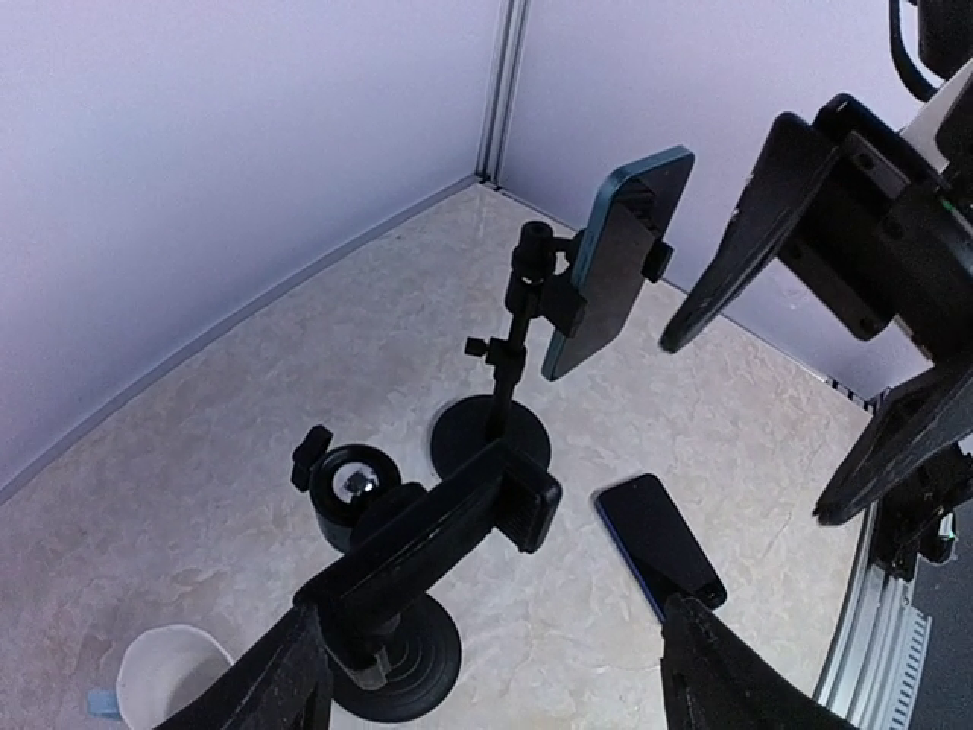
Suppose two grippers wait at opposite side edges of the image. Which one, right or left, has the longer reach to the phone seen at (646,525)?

left

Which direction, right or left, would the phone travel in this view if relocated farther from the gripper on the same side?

right

